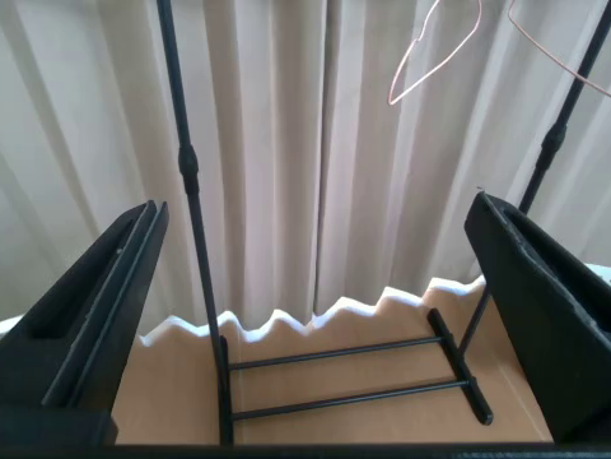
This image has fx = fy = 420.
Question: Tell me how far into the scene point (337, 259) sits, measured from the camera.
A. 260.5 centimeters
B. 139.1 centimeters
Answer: B

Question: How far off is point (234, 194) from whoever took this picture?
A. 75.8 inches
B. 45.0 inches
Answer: B

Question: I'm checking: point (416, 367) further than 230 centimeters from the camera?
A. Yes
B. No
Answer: B

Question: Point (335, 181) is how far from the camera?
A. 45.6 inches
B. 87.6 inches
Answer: A

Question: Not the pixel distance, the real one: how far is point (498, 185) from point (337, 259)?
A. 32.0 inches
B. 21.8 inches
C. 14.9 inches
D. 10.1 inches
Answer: B

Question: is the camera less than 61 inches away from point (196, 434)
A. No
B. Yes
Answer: B

